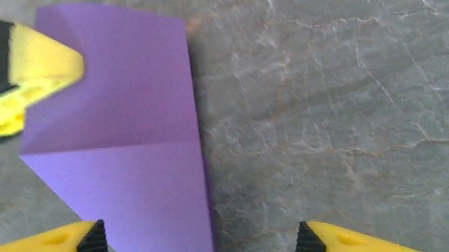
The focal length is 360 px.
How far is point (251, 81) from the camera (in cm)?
20.6
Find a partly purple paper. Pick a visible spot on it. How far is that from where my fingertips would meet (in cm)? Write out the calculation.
Where the fingertips would meet: at (202, 239), depth ≈ 9.3 cm
Partly purple paper: at (122, 171), depth ≈ 17.5 cm
Forward = object depth - fingertip depth = 17.5 - 9.3 = 8.2 cm
Right of the fingertips ≈ -3.9 cm
Down from the fingertips ≈ -0.3 cm
Total distance = √(forward² + right² + down²) = √(8.2² + (-3.9)² + (-0.3)²) = 9.1 cm
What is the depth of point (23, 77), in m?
0.169
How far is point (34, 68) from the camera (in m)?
0.173
